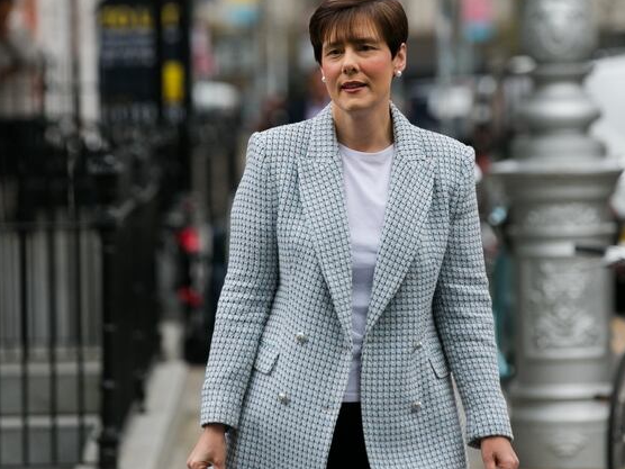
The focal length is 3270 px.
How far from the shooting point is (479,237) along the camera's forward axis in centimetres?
671

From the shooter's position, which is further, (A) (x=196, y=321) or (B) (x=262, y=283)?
(A) (x=196, y=321)

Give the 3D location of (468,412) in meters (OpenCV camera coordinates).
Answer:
(0.32, 0.36, 6.63)

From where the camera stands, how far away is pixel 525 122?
50.2 ft

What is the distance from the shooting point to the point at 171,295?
2409cm

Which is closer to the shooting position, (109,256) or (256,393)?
(256,393)

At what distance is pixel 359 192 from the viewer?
21.7ft

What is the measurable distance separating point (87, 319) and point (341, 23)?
10384mm

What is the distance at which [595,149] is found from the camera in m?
15.0

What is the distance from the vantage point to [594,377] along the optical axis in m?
14.7

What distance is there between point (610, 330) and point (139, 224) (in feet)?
7.59

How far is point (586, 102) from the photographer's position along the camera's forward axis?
596 inches

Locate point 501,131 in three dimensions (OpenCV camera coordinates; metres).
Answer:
(2.35, -1.28, 40.49)

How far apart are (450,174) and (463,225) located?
11 cm

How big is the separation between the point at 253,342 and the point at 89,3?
25.3m

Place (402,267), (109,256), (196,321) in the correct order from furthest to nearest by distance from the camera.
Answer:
(196,321), (109,256), (402,267)

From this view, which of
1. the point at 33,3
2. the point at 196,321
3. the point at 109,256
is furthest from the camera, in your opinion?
the point at 33,3

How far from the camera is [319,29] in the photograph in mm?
6504

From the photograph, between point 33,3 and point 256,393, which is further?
point 33,3

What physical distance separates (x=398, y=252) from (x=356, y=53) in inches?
15.8

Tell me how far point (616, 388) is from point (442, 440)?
5.80 meters

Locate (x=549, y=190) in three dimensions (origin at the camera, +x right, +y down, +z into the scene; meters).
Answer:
(1.07, -0.20, 14.80)

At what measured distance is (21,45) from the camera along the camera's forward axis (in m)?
23.3
